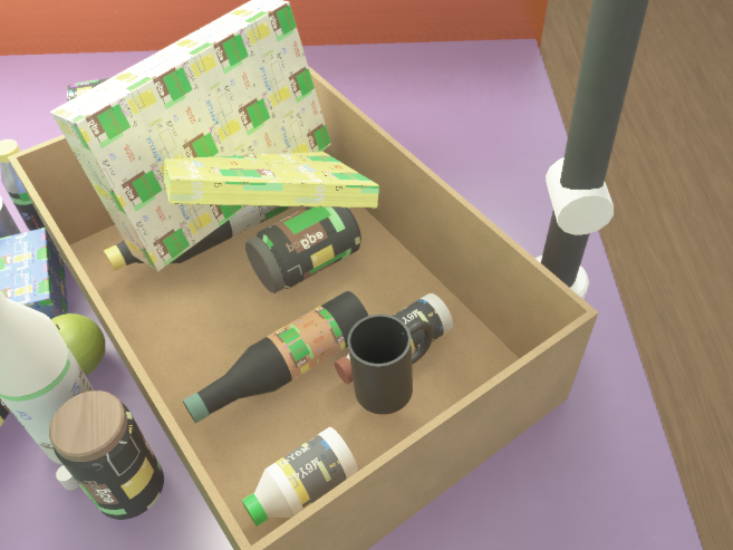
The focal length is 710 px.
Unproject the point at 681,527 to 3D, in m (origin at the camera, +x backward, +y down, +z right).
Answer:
(-0.737, 0.262, 0.327)

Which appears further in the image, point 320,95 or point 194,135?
point 320,95

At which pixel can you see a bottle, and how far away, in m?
(15,349), 0.654 m

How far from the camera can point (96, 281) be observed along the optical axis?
3.182 ft

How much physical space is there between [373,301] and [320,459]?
257 millimetres

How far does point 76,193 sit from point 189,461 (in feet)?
1.642

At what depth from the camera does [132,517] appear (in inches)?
29.78

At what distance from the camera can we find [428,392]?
0.845m

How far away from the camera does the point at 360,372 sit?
2.414 feet

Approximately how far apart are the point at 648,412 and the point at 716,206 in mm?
1721

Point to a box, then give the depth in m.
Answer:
(193,114), 0.810 m

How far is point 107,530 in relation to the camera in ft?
2.482

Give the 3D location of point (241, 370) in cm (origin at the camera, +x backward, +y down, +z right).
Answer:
(-81.2, 10.8, -14.1)

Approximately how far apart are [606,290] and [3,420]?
2.493 feet

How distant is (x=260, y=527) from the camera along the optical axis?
2.460 feet

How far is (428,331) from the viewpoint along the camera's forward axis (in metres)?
0.779

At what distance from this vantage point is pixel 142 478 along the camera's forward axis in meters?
0.725
